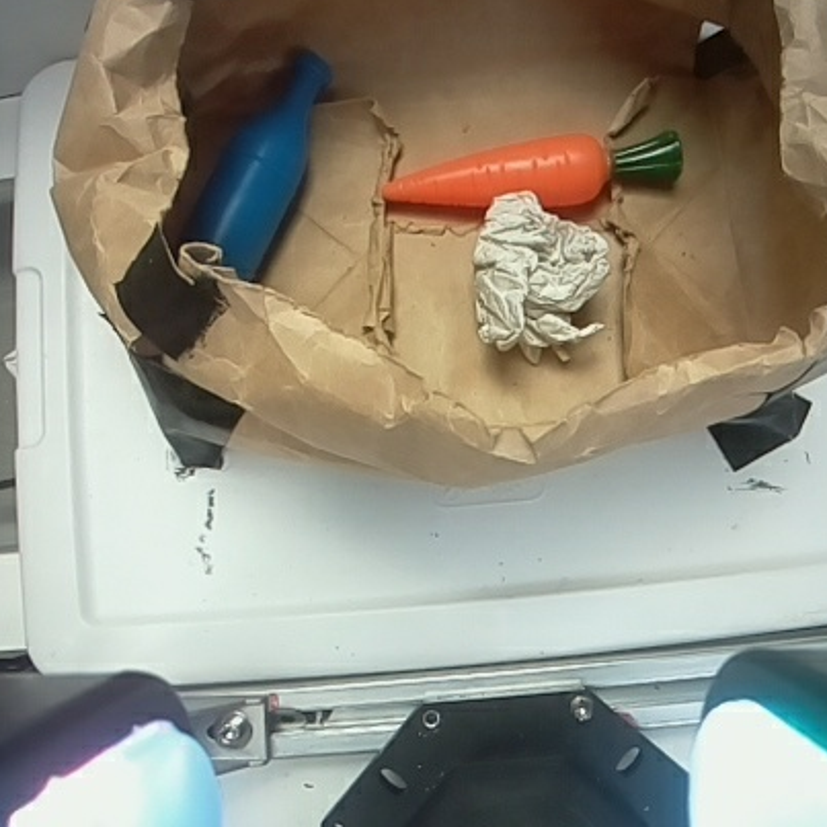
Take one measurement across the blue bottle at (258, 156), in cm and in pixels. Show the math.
Actual span ≈ 3.4 cm
Edges: (230, 142), (305, 179)
Span in pixels = √((305 − 230)² + (179 − 142)²) = 84 px
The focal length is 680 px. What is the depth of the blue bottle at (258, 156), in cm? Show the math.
Depth = focal length × actual span ÷ span in pixels = 680 × 3.4 ÷ 84 = 27.5 cm
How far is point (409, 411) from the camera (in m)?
0.165
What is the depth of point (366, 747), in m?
0.281
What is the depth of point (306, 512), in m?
0.292
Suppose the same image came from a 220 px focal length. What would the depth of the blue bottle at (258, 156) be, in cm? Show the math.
Depth = focal length × actual span ÷ span in pixels = 220 × 3.4 ÷ 84 = 8.9 cm
